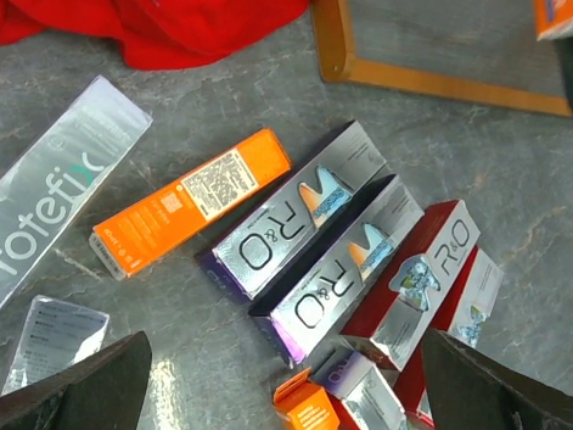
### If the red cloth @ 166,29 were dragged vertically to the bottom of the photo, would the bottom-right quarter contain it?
No

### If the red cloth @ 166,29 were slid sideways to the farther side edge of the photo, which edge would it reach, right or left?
Right

